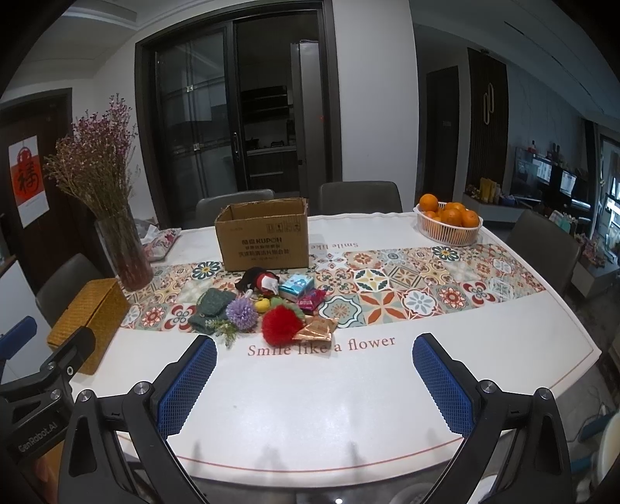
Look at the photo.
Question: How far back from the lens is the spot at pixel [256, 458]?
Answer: Roughly 246 mm.

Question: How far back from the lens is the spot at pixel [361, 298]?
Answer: Roughly 519 mm.

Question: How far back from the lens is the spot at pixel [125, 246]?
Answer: Roughly 525 mm.

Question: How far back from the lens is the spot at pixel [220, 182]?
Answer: Roughly 1714 mm.

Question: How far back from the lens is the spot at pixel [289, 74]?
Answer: Roughly 2668 mm.

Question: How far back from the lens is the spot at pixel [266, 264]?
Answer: Roughly 621 mm.

